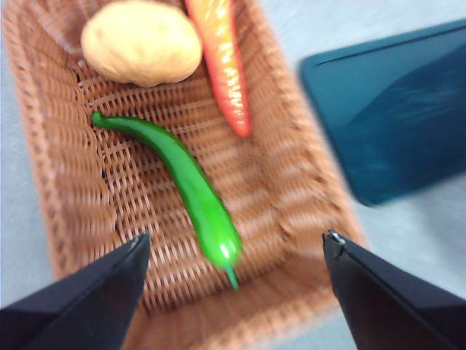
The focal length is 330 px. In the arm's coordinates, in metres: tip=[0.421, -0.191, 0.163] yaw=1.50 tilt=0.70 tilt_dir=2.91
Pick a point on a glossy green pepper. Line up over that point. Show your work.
Glossy green pepper: pixel (186, 183)
Where the gripper would land: (219, 262)
Error right in the picture ≈ -0.025 m
Error up in the picture ≈ 0.057 m
Picture right, in the arm's axes = (cos(yaw), sin(yaw)) = (cos(1.50), sin(1.50)) = (0.071, 0.997)
Picture up, in the arm's axes = (-sin(yaw), cos(yaw)) = (-0.997, 0.071)
Move = error right × picture right + error up × picture up = -0.025 × (0.071, 0.997) + 0.057 × (-0.997, 0.071) = (-0.059, -0.021) m
Target = tip + move = (0.421, -0.191) + (-0.059, -0.021) = (0.362, -0.212) m
Length of the move = √((-0.059)² + (-0.021)²) = 0.063 m
Lined up already (within 0.02 m)? 0.063 ≥ 0.02, so no
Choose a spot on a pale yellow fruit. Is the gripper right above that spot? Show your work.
Pale yellow fruit: pixel (140, 42)
Where the gripper would land: (219, 262)
Error right in the picture ≈ -0.061 m
Error up in the picture ≈ 0.155 m
Picture right, in the arm's axes = (cos(yaw), sin(yaw)) = (cos(1.50), sin(1.50)) = (0.071, 0.997)
Picture up, in the arm's axes = (-sin(yaw), cos(yaw)) = (-0.997, 0.071)
Move = error right × picture right + error up × picture up = -0.061 × (0.071, 0.997) + 0.155 × (-0.997, 0.071) = (-0.159, -0.050) m
Target = tip + move = (0.421, -0.191) + (-0.159, -0.050) = (0.262, -0.241) m
Length of the move = √((-0.159)² + (-0.050)²) = 0.167 m
Lined up (within 0.02 m)? 0.167 ≥ 0.02, so no
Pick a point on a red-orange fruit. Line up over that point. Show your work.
Red-orange fruit: pixel (222, 65)
Where the gripper would land: (219, 262)
Error right in the picture ≈ 0.000 m
Error up in the picture ≈ 0.154 m
Picture right, in the arm's axes = (cos(yaw), sin(yaw)) = (cos(1.50), sin(1.50)) = (0.071, 0.997)
Picture up, in the arm's axes = (-sin(yaw), cos(yaw)) = (-0.997, 0.071)
Move = error right × picture right + error up × picture up = 0.000 × (0.071, 0.997) + 0.154 × (-0.997, 0.071) = (-0.154, 0.011) m
Target = tip + move = (0.421, -0.191) + (-0.154, 0.011) = (0.267, -0.180) m
Length of the move = √((-0.154)² + 0.011²) = 0.154 m
Lined up already (within 0.02 m)? 0.154 ≥ 0.02, so no
